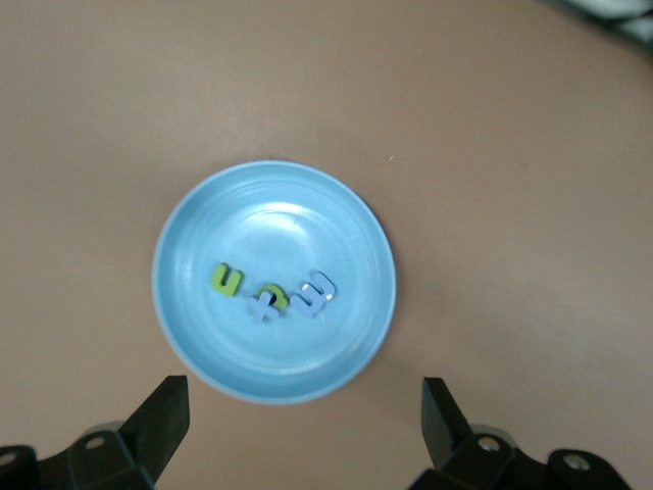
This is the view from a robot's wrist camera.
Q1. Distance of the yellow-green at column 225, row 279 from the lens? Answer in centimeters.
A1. approx. 34.4 cm

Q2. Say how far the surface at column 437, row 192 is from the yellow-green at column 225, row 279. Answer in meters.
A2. approx. 0.195 m

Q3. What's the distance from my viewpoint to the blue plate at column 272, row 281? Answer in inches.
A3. approx. 13.4 in

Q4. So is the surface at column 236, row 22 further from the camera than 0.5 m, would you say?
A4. no

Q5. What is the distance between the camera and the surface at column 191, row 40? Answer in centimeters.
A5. approx. 33.4 cm

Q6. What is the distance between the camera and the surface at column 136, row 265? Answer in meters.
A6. approx. 0.355 m

